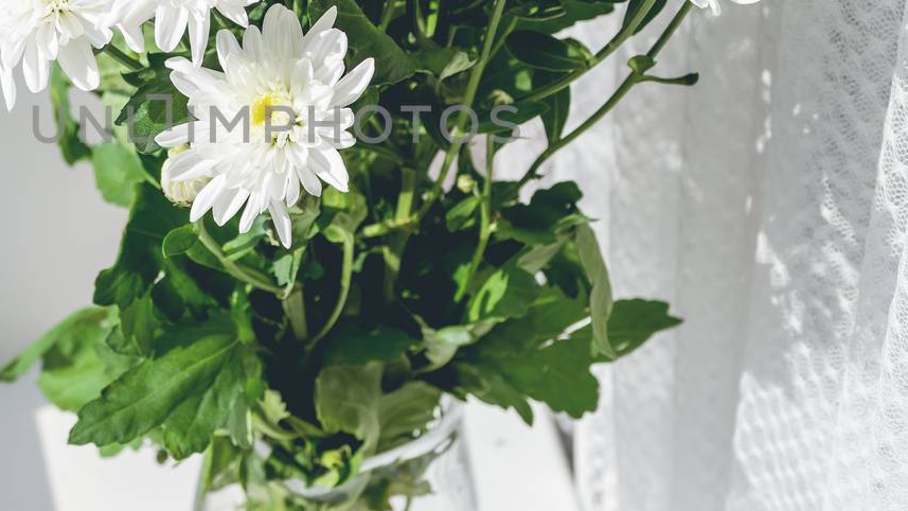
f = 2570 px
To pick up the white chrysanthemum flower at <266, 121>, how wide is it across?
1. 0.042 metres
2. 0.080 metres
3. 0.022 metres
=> 2
